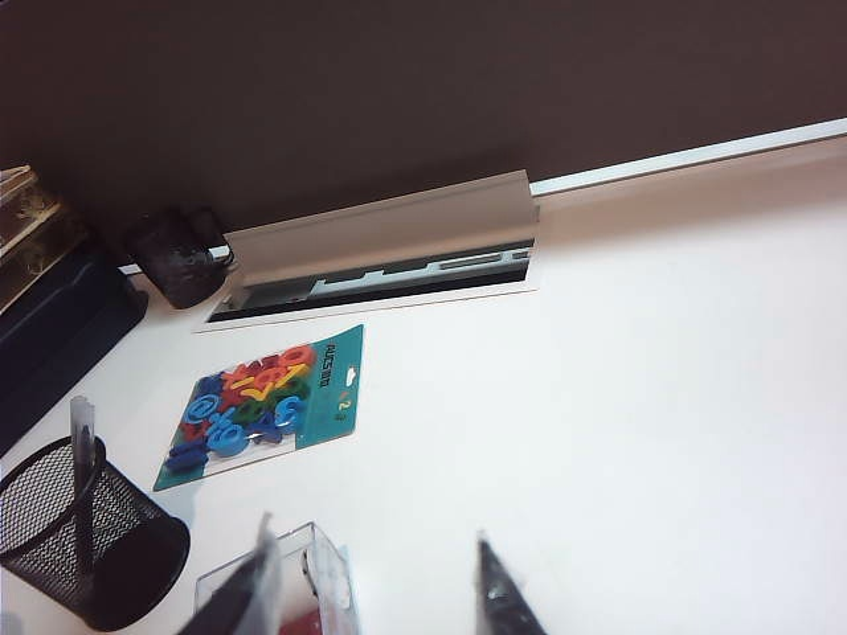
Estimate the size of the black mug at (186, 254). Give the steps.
Actual size ≈ 10.9 cm
Endpoints: (156, 214), (214, 291)
Size in pixels = √((214 - 156)² + (291 - 214)²) = 96 px
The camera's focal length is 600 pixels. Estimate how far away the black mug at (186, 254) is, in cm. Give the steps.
Distance from the camera = focal length · actual size / size in pixels = 600 · 10.9 / 96 = 68.1 cm
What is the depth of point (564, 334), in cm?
44.7
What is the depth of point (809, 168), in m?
0.488
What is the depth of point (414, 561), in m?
0.349
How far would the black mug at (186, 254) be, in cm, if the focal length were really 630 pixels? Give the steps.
Distance from the camera = focal length · actual size / size in pixels = 630 · 10.9 / 96 = 71.5 cm
